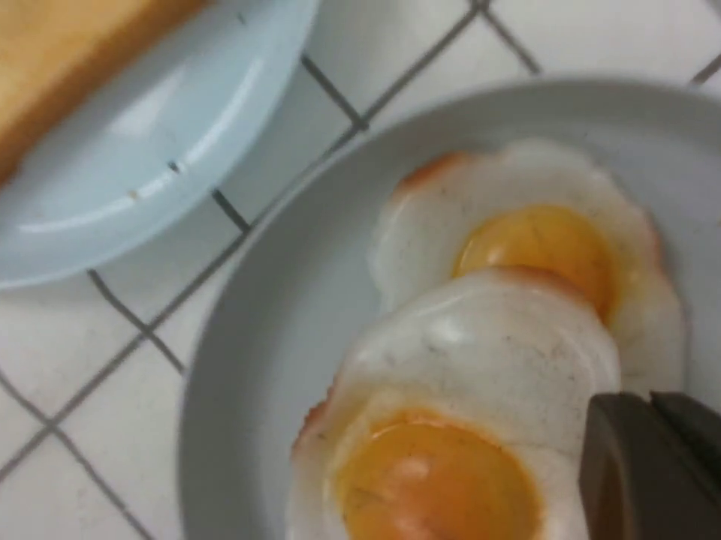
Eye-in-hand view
viewer distance to the point at (x=112, y=285):
18.8 cm
viewer distance to the point at (x=228, y=390):
17.7 cm
viewer distance to the point at (x=436, y=411):
12.1 cm
viewer distance to the point at (x=152, y=168):
18.2 cm
viewer distance to the point at (x=327, y=46):
17.3 cm
viewer distance to the point at (x=251, y=138):
16.1 cm
